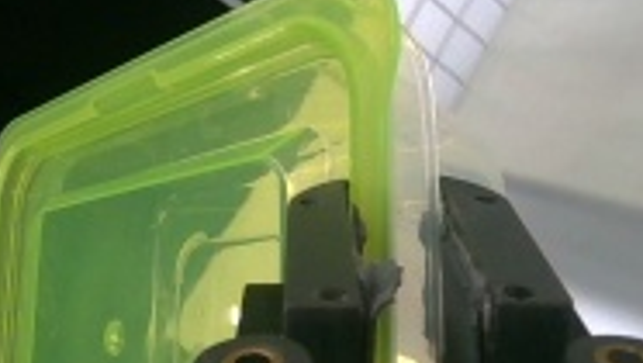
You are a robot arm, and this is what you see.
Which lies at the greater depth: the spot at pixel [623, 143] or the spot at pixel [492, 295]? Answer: spot at pixel [623, 143]
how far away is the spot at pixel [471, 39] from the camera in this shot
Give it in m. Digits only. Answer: 0.437
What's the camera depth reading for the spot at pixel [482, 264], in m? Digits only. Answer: 0.083
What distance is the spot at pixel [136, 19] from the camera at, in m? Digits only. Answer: 1.199
